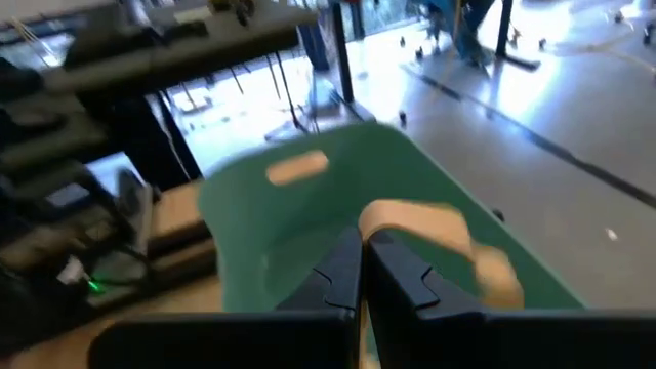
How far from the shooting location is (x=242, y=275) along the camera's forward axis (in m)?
0.297

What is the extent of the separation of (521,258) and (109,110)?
610 millimetres

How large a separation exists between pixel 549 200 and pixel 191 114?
2587 mm

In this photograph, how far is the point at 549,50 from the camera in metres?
2.683

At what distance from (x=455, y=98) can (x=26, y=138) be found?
2.346m

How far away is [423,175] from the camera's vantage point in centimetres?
26.5

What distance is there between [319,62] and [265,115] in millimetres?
653

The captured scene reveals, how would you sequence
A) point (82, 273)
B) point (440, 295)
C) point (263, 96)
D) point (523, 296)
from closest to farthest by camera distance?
point (440, 295) < point (523, 296) < point (82, 273) < point (263, 96)

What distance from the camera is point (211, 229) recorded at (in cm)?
27.8

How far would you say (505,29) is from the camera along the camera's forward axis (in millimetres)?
2661

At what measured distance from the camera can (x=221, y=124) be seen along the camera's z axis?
2.524m

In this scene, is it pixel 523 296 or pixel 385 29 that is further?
pixel 385 29

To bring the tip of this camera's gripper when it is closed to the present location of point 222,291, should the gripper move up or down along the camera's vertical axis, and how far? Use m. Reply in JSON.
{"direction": "down", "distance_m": 0.060}

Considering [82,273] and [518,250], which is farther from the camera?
[82,273]

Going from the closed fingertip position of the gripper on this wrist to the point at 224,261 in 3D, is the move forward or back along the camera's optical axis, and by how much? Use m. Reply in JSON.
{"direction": "forward", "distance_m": 0.163}

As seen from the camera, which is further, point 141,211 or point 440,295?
point 141,211

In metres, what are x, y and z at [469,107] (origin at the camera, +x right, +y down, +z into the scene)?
(0.919, -0.530, 2.254)

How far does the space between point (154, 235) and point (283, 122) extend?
6.776 feet

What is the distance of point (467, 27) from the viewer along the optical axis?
2.665m

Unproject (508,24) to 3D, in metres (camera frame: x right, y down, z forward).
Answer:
(1.393, -1.289, 2.636)

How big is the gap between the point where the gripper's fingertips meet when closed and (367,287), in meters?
0.023

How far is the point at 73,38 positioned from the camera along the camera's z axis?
0.568m

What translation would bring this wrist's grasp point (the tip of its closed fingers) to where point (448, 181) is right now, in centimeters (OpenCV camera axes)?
(7.0, -2.1, 12.7)

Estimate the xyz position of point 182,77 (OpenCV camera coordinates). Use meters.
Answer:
(-0.257, -0.182, 0.559)

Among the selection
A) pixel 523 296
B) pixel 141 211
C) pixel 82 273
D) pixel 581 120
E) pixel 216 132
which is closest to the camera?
pixel 523 296

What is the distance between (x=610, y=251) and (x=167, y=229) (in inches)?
61.31

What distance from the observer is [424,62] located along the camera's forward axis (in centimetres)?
294.2
